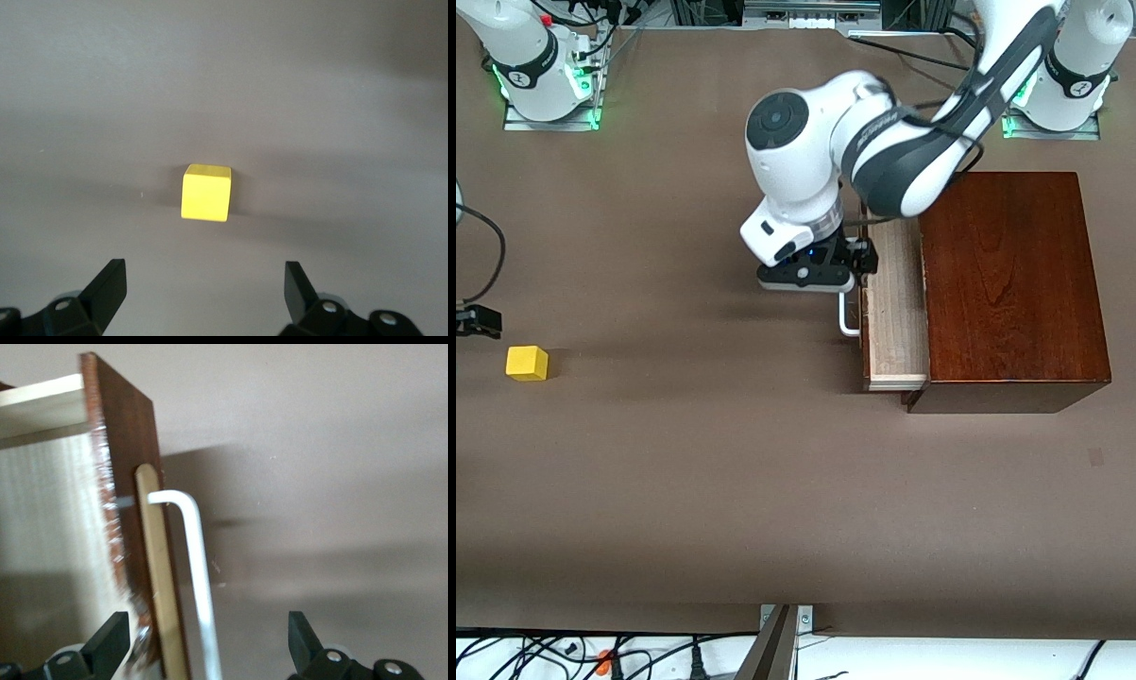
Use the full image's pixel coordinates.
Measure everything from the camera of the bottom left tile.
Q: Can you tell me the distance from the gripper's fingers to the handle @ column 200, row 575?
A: 2.6 cm.
